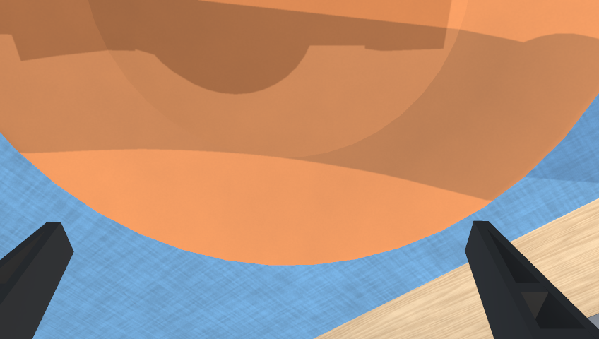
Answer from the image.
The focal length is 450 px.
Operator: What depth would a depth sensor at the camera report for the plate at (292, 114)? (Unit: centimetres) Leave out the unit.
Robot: 21.4
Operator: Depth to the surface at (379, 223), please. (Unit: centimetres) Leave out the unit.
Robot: 23.2
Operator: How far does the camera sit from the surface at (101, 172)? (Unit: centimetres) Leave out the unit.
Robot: 22.0
